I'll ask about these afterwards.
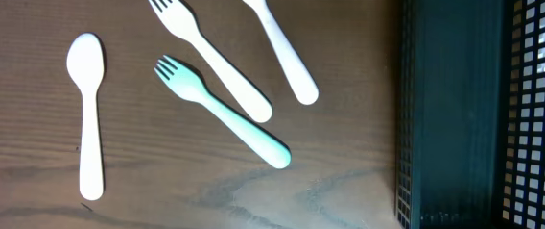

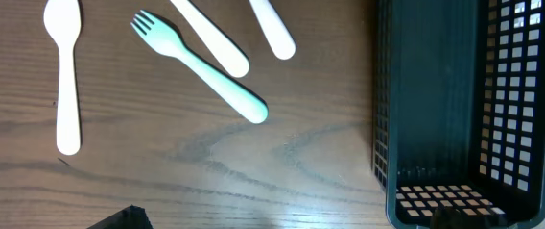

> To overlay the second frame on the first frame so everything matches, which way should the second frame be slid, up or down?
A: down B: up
A
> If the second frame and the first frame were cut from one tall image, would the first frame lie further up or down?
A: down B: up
B
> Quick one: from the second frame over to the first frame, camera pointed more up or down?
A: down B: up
B
